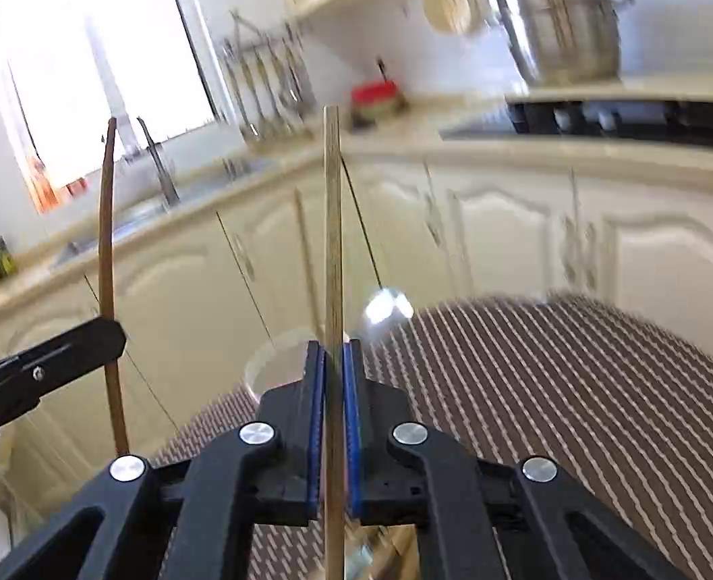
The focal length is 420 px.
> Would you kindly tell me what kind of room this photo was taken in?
It was taken in a kitchen.
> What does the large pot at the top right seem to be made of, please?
It seems to be made of shiny metal, probably stainless steel.
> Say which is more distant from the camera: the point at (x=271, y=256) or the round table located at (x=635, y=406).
The point at (x=271, y=256).
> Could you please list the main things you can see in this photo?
I can see a black gripper holding a thin stick, a table with a striped covering, cream cabinets, a sink with a faucet, hanging utensils, a stove and a metal pot.
